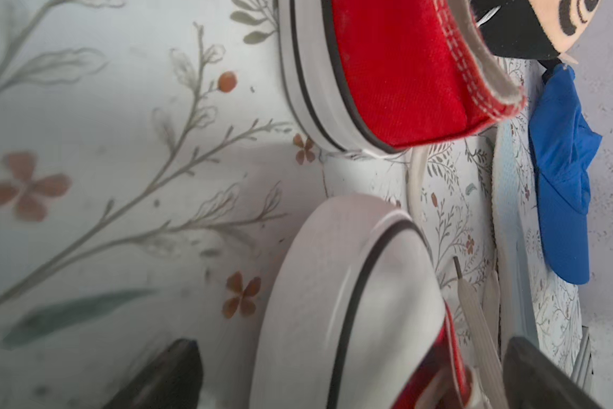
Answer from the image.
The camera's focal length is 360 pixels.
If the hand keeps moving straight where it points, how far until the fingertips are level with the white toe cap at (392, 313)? 10 mm.
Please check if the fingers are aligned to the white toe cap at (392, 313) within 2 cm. Yes.
